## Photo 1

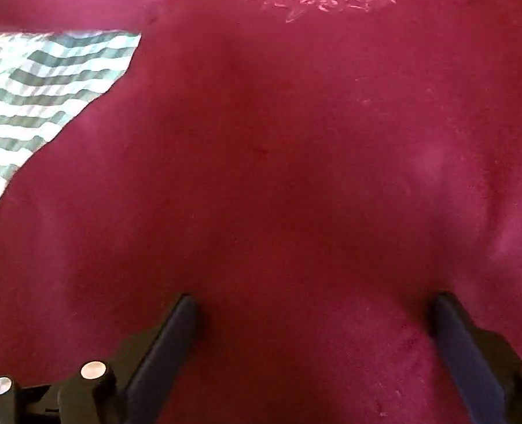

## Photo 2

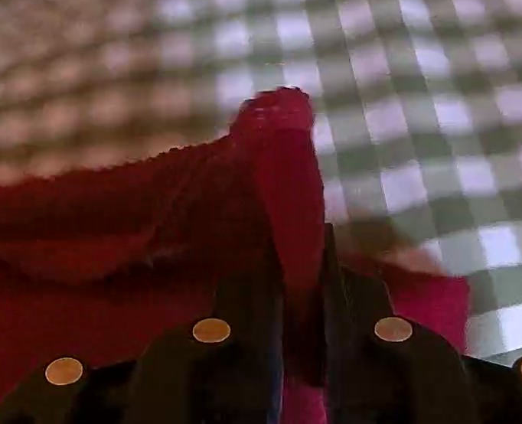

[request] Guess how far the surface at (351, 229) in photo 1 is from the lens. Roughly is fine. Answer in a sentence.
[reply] Judging by eye, the surface at (351, 229) in photo 1 is 0.13 meters from the camera.
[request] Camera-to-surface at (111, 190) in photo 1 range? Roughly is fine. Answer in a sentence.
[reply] Looking through the camera, the surface at (111, 190) in photo 1 is about 0.16 meters away.
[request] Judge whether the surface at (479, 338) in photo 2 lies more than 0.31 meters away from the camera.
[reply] no
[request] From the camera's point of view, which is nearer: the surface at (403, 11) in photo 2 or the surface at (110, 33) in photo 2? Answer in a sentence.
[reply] Between the surface at (403, 11) in photo 2 and the surface at (110, 33) in photo 2, the one more in the foreground is the surface at (403, 11) in photo 2.
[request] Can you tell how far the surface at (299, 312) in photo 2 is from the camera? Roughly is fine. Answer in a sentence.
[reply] The depth of the surface at (299, 312) in photo 2 is 0.10 meters.
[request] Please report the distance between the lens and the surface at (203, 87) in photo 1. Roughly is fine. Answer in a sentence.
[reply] The z-distance from the camera to the surface at (203, 87) in photo 1 is 0.19 meters.
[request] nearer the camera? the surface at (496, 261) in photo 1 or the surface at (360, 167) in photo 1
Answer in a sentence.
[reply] Of the surface at (360, 167) in photo 1 and the surface at (496, 261) in photo 1, the one nearer the lens is the surface at (496, 261) in photo 1.
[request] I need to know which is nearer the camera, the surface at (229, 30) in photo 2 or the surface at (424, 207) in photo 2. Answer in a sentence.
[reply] Out of the surface at (229, 30) in photo 2 and the surface at (424, 207) in photo 2, closest to the camera is the surface at (424, 207) in photo 2.
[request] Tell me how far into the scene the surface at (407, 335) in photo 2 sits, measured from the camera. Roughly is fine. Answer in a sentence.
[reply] From where the picture was taken, the surface at (407, 335) in photo 2 is about 0.08 meters away.
